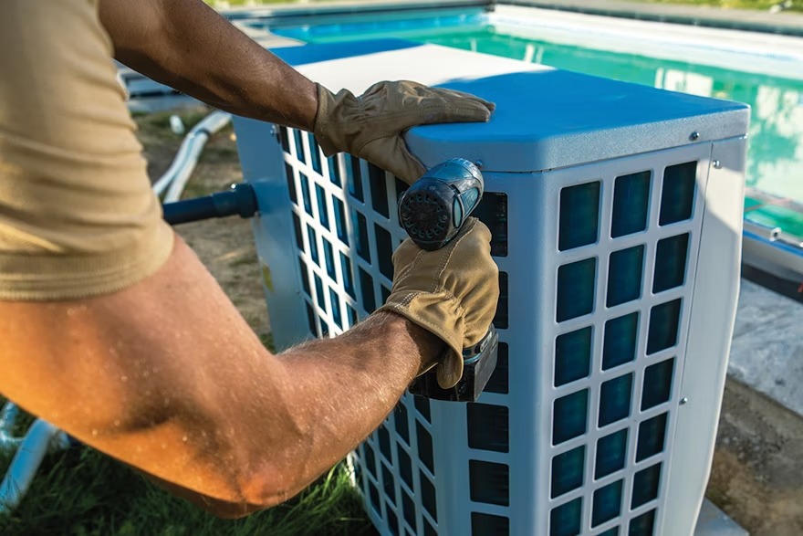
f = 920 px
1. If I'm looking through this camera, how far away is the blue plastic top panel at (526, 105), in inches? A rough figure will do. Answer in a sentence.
The range from the camera to the blue plastic top panel at (526, 105) is 42 in.
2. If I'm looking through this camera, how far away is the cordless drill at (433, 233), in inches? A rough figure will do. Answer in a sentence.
The range from the camera to the cordless drill at (433, 233) is 34 in.
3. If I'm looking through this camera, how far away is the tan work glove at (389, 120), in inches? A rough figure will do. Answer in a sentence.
The range from the camera to the tan work glove at (389, 120) is 40 in.
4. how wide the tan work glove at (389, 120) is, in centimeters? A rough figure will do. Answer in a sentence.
The width across the tan work glove at (389, 120) works out to 11 cm.
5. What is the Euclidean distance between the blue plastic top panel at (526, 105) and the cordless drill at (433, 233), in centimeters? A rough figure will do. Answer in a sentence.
The distance of the blue plastic top panel at (526, 105) from the cordless drill at (433, 233) is about 28 cm.
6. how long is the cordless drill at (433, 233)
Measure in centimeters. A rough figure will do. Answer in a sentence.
The real-world length of the cordless drill at (433, 233) comes to approximately 22 cm.
